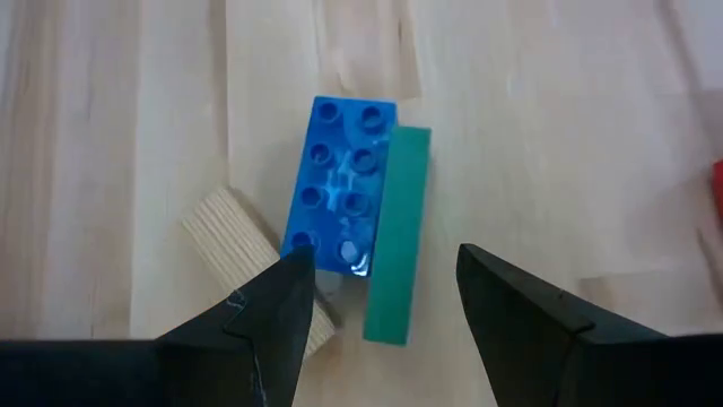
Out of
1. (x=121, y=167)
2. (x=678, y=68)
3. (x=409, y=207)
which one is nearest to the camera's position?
(x=409, y=207)

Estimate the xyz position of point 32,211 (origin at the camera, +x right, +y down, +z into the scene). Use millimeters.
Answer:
(-147, 4, 163)

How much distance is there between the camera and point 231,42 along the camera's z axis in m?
0.17

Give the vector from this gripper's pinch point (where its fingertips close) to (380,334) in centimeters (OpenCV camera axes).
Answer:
(-0.5, 2.2, 0.3)

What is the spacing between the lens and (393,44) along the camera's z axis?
0.15 metres

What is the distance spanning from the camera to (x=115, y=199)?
0.16 m

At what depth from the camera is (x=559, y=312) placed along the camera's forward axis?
66mm

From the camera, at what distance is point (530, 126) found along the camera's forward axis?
0.14 m

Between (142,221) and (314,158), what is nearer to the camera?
(314,158)

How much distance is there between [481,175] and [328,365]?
91 mm

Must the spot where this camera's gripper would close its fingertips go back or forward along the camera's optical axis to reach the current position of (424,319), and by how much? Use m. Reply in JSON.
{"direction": "forward", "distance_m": 0.023}

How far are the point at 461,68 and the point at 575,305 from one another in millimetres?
109

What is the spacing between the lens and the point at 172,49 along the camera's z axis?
170 mm

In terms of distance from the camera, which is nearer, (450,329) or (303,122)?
(450,329)

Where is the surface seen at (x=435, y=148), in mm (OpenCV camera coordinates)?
(29, -21, 144)

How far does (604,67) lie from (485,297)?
0.11 meters

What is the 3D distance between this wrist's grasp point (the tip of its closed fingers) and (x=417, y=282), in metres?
0.03

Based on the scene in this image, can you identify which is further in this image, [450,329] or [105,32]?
[105,32]

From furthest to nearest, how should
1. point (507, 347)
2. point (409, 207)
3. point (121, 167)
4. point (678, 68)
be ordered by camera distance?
1. point (121, 167)
2. point (678, 68)
3. point (409, 207)
4. point (507, 347)

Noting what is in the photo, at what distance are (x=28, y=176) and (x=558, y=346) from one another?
0.22 metres

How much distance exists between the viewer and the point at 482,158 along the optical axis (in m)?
0.14

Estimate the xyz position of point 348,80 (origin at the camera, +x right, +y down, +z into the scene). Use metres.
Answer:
(-0.005, -0.051, 0.155)

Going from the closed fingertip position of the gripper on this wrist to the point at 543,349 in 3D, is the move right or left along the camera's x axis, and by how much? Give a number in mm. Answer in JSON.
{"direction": "right", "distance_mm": 23}

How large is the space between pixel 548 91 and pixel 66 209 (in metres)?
0.21

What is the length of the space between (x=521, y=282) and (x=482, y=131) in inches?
3.11

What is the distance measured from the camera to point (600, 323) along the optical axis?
62 millimetres

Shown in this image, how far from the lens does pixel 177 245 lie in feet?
0.49
